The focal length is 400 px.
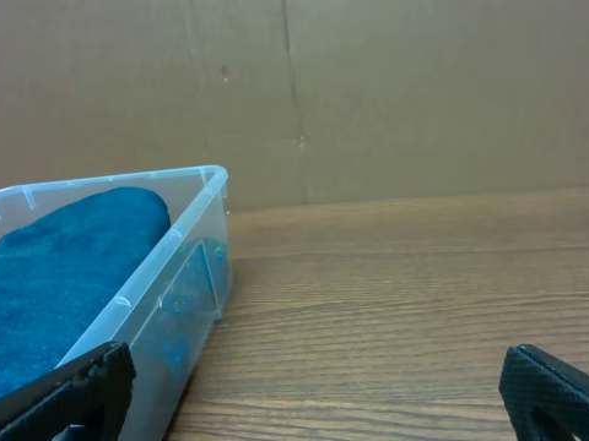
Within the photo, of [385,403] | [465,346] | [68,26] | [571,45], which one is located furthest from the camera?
[68,26]

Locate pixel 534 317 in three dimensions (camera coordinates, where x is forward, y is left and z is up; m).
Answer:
(0.346, -0.217, -0.088)

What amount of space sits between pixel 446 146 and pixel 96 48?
53.8 centimetres

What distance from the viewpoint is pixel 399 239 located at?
0.506 metres

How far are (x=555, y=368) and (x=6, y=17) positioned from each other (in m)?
0.779

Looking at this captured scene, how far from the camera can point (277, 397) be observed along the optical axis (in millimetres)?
316

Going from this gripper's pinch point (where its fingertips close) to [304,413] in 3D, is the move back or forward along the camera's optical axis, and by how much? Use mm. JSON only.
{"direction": "forward", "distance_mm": 204}

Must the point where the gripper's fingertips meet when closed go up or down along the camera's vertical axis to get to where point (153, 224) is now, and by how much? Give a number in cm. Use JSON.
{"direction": "up", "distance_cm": 3.1}

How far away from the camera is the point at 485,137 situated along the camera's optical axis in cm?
56.6

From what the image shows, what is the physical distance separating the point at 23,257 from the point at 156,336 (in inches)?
6.73

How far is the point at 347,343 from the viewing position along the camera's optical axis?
1.172 feet

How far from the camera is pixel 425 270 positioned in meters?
0.437

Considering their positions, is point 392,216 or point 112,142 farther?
point 112,142

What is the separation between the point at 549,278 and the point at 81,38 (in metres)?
0.691

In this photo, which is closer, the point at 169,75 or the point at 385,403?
the point at 385,403

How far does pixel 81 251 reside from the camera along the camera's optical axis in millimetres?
340

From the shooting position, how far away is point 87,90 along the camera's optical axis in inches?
24.76

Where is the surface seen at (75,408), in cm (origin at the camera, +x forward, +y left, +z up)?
(7.6, 4.1, -3.5)

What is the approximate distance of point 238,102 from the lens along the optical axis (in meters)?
0.602

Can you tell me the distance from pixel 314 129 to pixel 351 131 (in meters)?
0.056

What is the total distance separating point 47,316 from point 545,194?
23.99 inches

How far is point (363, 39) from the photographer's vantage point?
540 mm

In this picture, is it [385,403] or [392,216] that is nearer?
[385,403]

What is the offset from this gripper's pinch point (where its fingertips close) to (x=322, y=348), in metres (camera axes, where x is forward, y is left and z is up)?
(0.261, -0.020, -0.080)

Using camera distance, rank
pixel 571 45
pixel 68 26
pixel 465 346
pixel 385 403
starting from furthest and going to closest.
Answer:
pixel 68 26 → pixel 571 45 → pixel 465 346 → pixel 385 403

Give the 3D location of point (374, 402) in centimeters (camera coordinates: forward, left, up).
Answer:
(29.7, -6.1, -13.8)

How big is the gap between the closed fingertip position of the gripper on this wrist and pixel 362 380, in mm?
247
